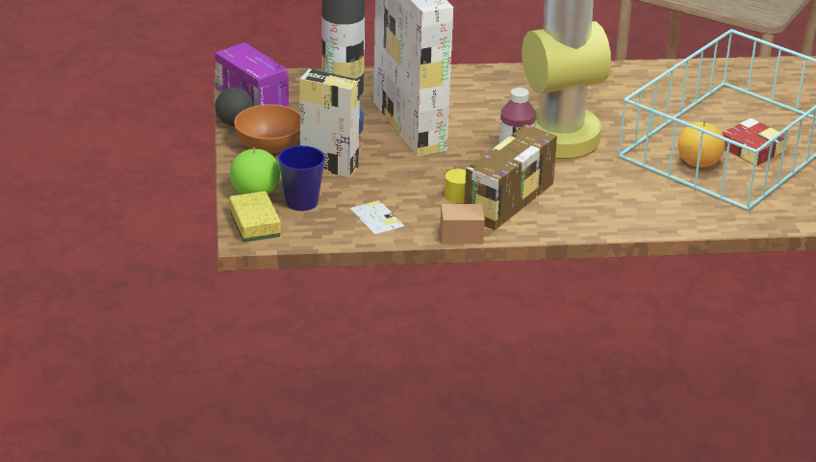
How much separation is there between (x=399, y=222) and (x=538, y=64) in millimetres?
372

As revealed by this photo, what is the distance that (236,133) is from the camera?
10.201 feet

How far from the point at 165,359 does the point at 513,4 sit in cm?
200.6

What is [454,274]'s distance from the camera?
427.9cm

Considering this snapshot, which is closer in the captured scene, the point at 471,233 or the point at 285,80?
the point at 471,233

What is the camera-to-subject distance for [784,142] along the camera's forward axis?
116.54 inches

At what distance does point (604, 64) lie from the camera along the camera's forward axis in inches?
118.30

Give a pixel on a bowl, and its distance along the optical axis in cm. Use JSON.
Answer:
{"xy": [268, 127], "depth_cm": 310.4}

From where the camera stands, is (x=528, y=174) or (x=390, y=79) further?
(x=390, y=79)

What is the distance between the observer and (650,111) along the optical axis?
9.792ft

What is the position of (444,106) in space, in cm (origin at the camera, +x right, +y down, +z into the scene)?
(6.1, -21.0, 302.6)

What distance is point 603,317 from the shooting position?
415.2cm

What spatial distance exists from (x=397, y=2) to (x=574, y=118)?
0.361m

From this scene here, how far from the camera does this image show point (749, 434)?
12.504 ft

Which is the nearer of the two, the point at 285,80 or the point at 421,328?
the point at 285,80

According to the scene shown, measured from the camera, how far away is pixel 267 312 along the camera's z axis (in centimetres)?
413.3

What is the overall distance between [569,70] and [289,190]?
51.0cm

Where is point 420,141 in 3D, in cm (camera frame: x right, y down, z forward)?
(2.0, -15.1, 304.5)
